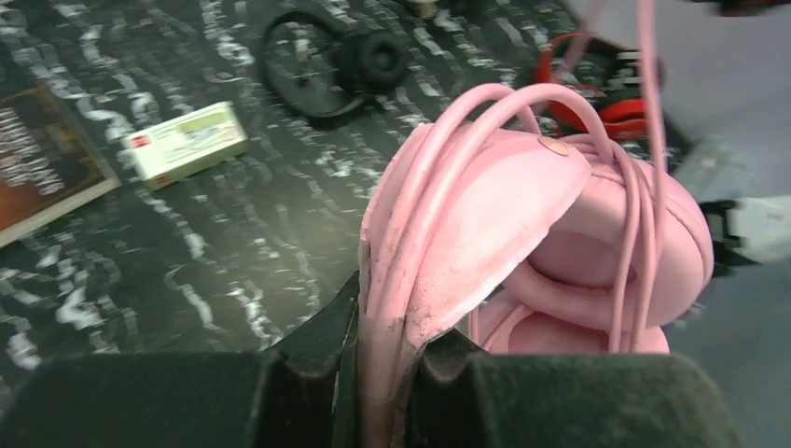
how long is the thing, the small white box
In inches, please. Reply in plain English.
Along its longest axis, the small white box measures 4.5 inches.
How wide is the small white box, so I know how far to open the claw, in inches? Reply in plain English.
Side to side, the width of the small white box is about 2.4 inches.
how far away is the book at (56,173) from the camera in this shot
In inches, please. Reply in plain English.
The camera is separated from the book at (56,173) by 16.2 inches.
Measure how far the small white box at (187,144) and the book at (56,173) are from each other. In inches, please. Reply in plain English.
Between the small white box at (187,144) and the book at (56,173), the distance is 5.2 inches.
